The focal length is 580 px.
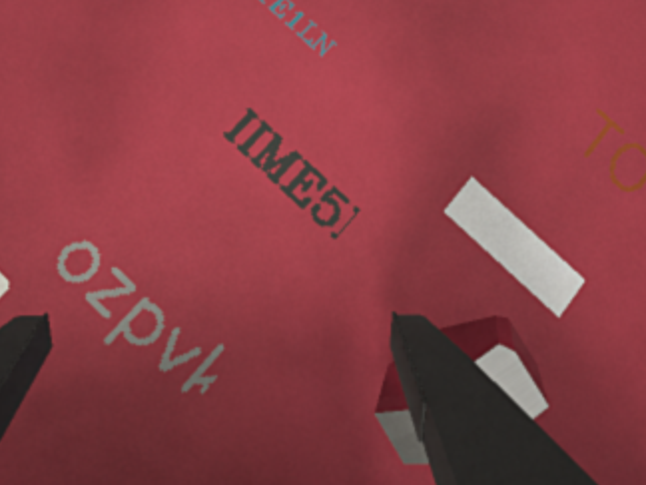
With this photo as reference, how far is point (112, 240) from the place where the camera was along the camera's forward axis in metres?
0.133

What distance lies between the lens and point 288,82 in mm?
143

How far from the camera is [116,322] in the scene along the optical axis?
0.133 m

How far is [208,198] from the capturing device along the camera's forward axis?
0.454 ft

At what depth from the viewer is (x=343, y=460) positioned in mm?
144

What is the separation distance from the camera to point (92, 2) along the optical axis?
0.133 metres

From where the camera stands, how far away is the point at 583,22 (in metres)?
0.162
